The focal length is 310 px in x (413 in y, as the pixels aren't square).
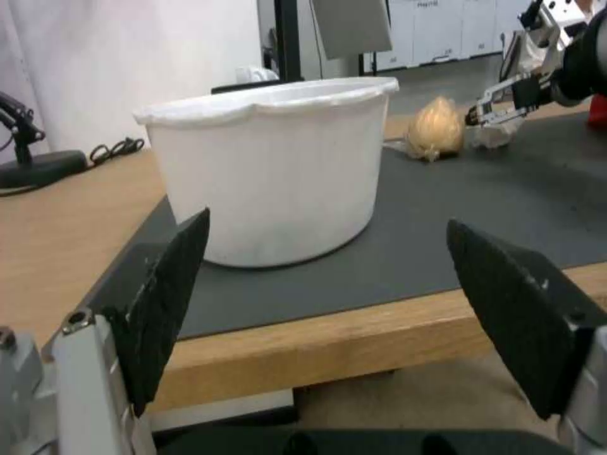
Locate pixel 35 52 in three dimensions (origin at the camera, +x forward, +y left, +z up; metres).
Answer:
(0.699, 0.612, 0.301)

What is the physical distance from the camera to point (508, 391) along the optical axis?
1.08 metres

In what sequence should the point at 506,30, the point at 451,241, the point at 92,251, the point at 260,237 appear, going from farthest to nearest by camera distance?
the point at 506,30
the point at 92,251
the point at 260,237
the point at 451,241

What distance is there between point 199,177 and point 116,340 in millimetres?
143

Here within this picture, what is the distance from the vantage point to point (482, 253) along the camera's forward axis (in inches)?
4.08

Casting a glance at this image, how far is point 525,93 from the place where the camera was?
0.38 m

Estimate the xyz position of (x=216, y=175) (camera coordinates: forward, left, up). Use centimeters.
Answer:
(20.5, 5.8, 2.6)

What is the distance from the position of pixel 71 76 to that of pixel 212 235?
0.73 m

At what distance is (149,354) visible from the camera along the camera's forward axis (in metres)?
0.09

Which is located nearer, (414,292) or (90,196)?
(414,292)

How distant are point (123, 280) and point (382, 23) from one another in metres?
1.82

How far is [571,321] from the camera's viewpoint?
73 mm

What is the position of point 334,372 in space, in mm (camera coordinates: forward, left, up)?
(194, -20, -69)

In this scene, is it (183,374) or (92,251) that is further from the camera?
(92,251)

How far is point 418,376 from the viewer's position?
116.2 centimetres

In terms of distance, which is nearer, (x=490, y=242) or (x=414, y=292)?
(x=490, y=242)

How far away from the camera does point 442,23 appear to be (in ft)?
8.85

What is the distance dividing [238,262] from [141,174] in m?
0.40

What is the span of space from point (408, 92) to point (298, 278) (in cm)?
303.1

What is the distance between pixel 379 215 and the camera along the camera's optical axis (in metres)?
0.30

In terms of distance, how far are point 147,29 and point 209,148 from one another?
667 millimetres

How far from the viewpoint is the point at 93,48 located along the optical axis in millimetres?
708

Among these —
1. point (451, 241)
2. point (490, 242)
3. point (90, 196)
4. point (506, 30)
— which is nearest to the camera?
point (490, 242)
